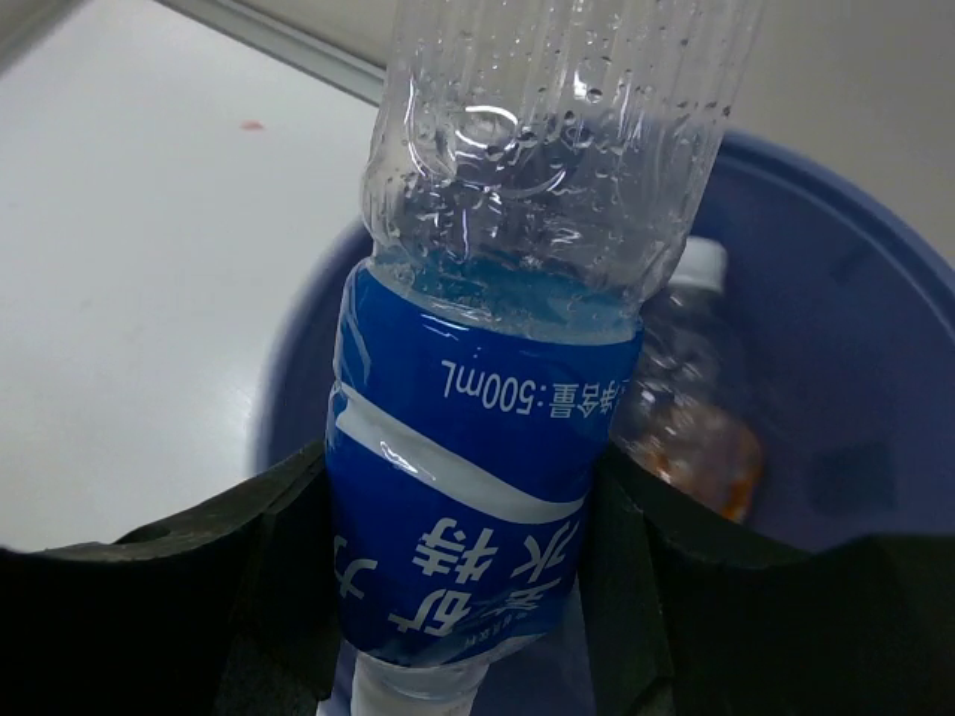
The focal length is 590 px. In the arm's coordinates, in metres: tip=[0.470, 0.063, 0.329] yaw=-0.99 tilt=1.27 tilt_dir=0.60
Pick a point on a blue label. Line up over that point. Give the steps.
Blue label: pixel (485, 463)
Going straight down, the gripper lands at: (467, 428)
Gap right in the image ≈ 0.008 m
Gap up in the image ≈ -0.019 m
Image right, in the arm's axes = (cos(yaw), sin(yaw)) = (cos(-0.99), sin(-0.99)) = (0.549, -0.836)
Image up, in the arm's axes = (-sin(yaw), cos(yaw)) = (0.836, 0.549)
Move = gap right × image right + gap up × image up = 0.008 × (0.549, -0.836) + (-0.019) × (0.836, 0.549) = (-0.011, -0.017) m
Target = tip + move = (0.470, 0.063) + (-0.011, -0.017) = (0.459, 0.046) m
Length of the move = √((-0.011)² + (-0.017)²) = 0.02025 m
Already lined up (within 0.02 m)? 0.02025 ≥ 0.02, so no
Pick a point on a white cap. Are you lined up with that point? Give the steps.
White cap: pixel (700, 266)
Going straight down, the gripper lands at: (467, 428)
Gap right in the image ≈ 0.095 m
Gap up in the image ≈ 0.098 m
Image right, in the arm's axes = (cos(yaw), sin(yaw)) = (cos(-0.99), sin(-0.99)) = (0.549, -0.836)
Image up, in the arm's axes = (-sin(yaw), cos(yaw)) = (0.836, 0.549)
Move = gap right × image right + gap up × image up = 0.095 × (0.549, -0.836) + 0.098 × (0.836, 0.549) = (0.134, -0.026) m
Target = tip + move = (0.470, 0.063) + (0.134, -0.026) = (0.604, 0.037) m
Length of the move = √(0.134² + (-0.026)²) = 0.136 m
Lined up (within 0.02 m)? 0.136 ≥ 0.02, so no
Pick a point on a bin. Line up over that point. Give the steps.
Bin: pixel (858, 433)
Going straight down, the gripper lands at: (467, 428)
Gap right in the image ≈ 0.156 m
Gap up in the image ≈ 0.024 m
Image right, in the arm's axes = (cos(yaw), sin(yaw)) = (cos(-0.99), sin(-0.99)) = (0.549, -0.836)
Image up, in the arm's axes = (-sin(yaw), cos(yaw)) = (0.836, 0.549)
Move = gap right × image right + gap up × image up = 0.156 × (0.549, -0.836) + 0.024 × (0.836, 0.549) = (0.106, -0.117) m
Target = tip + move = (0.470, 0.063) + (0.106, -0.117) = (0.576, -0.054) m
Length of the move = √(0.106² + (-0.117)²) = 0.158 m
Already lined up (within 0.02 m)? 0.158 ≥ 0.02, so no
